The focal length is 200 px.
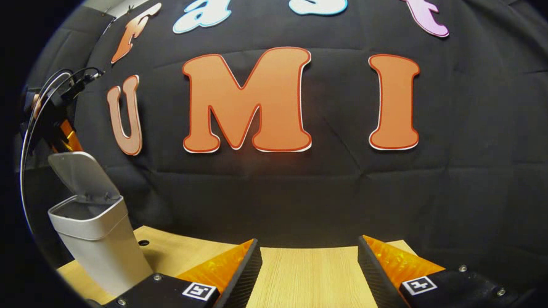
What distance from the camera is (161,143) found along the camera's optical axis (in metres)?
0.578

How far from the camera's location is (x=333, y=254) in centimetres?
57.1

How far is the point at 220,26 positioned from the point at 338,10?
38.2cm

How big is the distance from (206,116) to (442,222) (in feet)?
3.132

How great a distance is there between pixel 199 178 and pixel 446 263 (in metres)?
1.151

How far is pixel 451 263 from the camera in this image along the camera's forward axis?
1.654ft

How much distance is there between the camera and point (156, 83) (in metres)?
0.549

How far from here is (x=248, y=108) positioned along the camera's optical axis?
20.16 inches

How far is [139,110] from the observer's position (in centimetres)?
56.7

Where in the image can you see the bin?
(97, 236)

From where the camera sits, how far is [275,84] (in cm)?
49.1

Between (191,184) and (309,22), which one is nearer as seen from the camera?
(309,22)

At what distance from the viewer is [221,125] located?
53.4cm

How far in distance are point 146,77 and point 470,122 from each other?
118.4 centimetres

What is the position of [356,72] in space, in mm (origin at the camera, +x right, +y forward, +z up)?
(219, 464, 256)

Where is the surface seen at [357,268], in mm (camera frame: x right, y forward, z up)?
(242, 468, -404)

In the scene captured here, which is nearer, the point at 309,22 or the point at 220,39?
the point at 309,22
